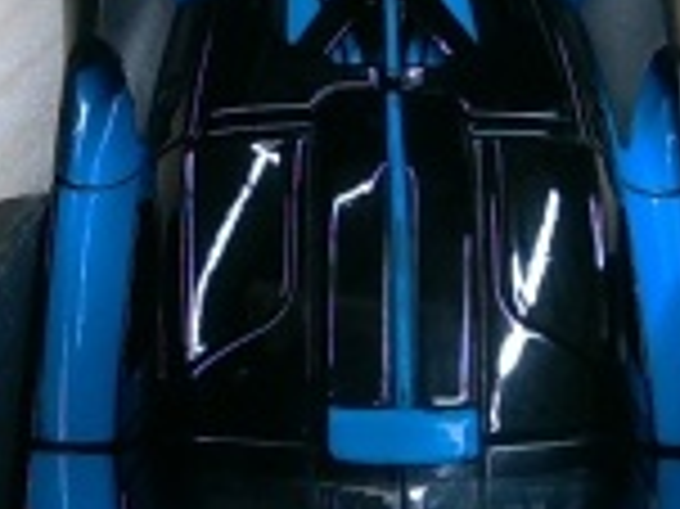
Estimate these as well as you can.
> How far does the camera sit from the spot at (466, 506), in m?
0.073 meters
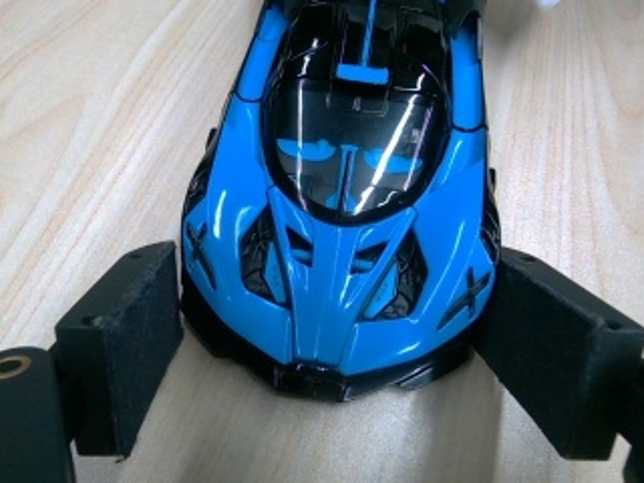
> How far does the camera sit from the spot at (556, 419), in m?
0.071 meters
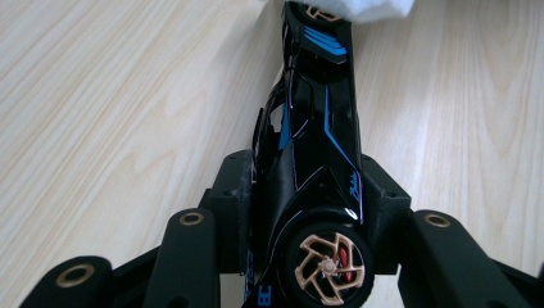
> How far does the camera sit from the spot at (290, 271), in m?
0.069 meters
